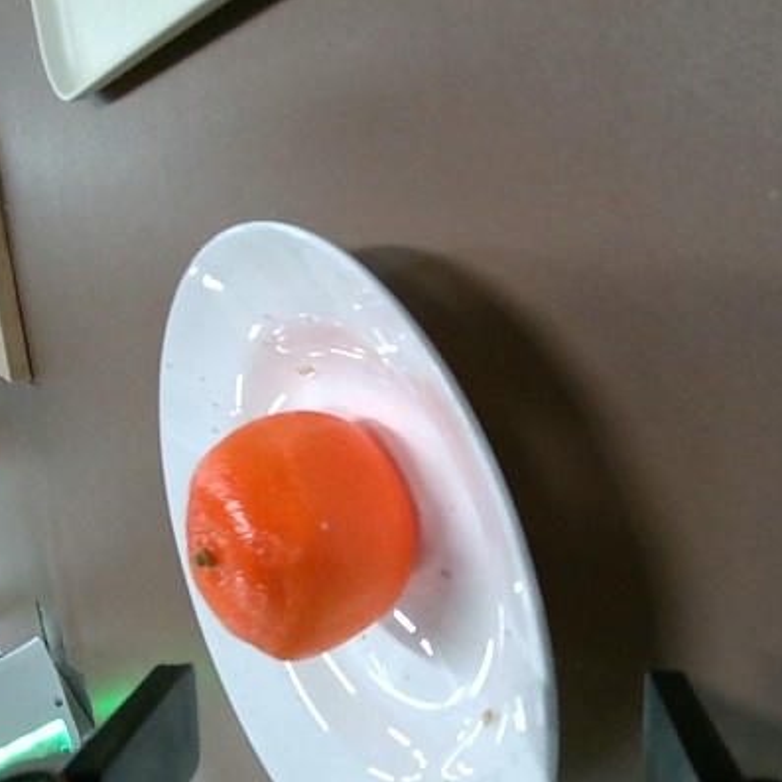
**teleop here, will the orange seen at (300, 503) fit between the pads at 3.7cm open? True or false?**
false

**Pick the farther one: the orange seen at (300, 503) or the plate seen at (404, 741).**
The plate.

